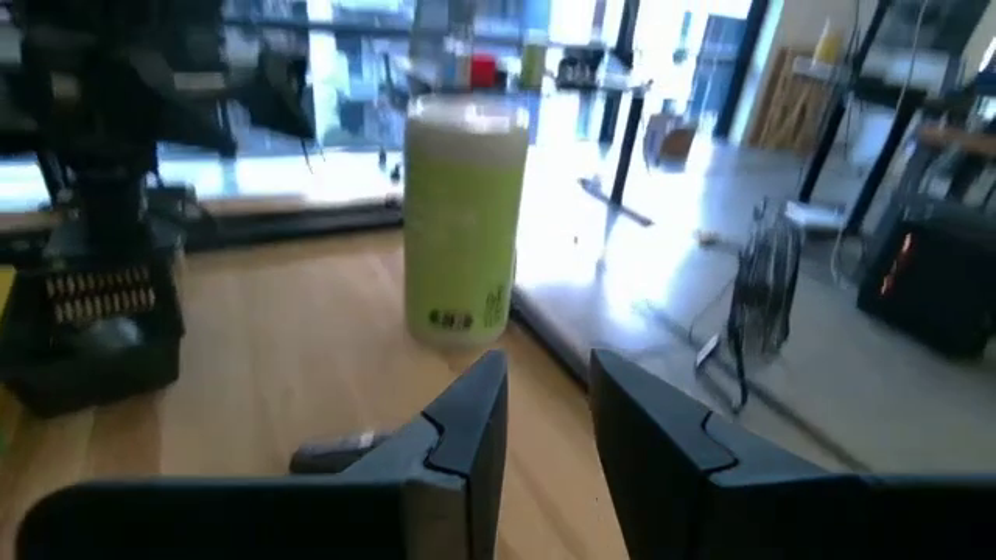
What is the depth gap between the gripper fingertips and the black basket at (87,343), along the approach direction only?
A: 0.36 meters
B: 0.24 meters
B
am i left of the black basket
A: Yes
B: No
B
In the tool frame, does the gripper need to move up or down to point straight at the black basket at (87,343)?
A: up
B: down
B
